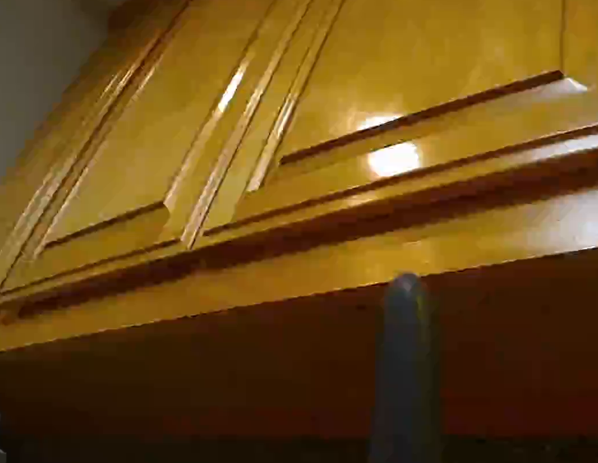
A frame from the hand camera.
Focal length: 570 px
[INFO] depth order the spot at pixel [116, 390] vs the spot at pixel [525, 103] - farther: spot at pixel [116, 390]
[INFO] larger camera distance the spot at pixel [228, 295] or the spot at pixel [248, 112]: spot at pixel [248, 112]
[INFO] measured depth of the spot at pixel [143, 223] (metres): 0.627
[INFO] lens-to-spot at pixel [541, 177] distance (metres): 0.344
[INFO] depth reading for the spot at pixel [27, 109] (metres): 1.403
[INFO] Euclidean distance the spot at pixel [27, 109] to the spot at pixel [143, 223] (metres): 0.949
